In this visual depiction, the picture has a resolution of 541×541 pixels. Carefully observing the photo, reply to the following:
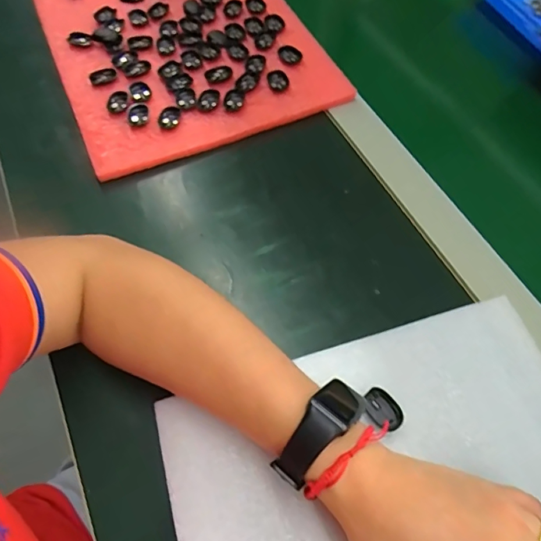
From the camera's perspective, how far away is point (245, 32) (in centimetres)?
49.6

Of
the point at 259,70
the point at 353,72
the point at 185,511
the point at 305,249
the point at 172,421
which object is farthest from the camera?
the point at 353,72

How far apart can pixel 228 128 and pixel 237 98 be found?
0.128ft

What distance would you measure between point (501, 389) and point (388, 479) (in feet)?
0.421

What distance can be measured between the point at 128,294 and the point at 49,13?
40.9 centimetres

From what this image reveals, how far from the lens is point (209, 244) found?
1.239 feet

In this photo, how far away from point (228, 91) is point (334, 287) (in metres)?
0.229

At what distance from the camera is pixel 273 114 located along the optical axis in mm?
435

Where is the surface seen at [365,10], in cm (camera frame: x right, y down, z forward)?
(20.4, -56.3, 99.4)

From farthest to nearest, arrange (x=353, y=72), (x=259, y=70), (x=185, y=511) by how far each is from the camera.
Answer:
(x=353, y=72) → (x=259, y=70) → (x=185, y=511)

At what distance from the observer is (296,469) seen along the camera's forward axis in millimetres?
240

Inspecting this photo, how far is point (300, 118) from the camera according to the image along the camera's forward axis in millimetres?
441

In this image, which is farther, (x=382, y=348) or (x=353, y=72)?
(x=353, y=72)

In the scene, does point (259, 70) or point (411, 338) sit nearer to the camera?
point (411, 338)

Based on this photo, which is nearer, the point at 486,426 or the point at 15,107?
the point at 486,426

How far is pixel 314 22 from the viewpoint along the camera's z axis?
1.089 metres

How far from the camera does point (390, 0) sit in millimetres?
950

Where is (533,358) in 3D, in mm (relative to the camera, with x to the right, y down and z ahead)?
(185, 62, 323)

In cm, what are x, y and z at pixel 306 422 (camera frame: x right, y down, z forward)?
(1.8, 7.8, 23.7)

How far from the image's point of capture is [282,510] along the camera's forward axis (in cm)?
26.8

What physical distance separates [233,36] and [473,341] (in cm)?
39.0

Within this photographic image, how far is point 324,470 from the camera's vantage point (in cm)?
23.2

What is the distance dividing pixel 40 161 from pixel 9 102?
9.3cm
